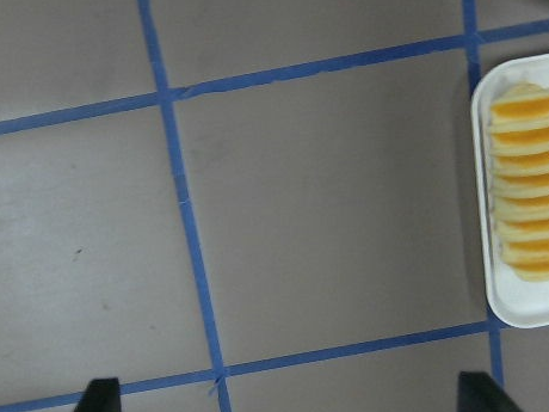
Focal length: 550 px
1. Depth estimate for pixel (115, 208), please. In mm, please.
It's about 439 mm away.
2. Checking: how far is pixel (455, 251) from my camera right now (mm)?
467 mm, roughly.
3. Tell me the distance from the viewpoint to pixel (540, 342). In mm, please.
About 493 mm.
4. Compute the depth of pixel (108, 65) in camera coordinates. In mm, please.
Somewhere near 410 mm.
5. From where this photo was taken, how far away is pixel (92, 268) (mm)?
Somewhere near 451 mm.
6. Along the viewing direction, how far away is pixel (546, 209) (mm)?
Maybe 417 mm.
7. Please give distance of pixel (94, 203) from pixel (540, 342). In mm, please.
Around 394 mm.
